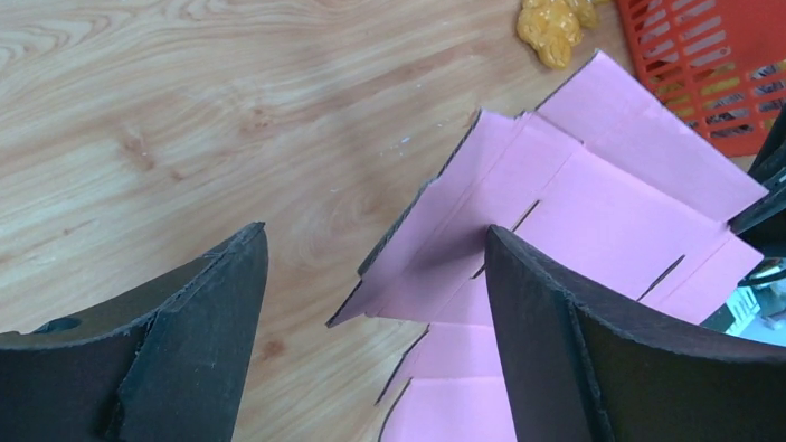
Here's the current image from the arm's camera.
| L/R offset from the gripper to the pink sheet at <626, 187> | 9 centimeters to the right |
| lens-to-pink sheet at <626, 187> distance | 18 centimeters |
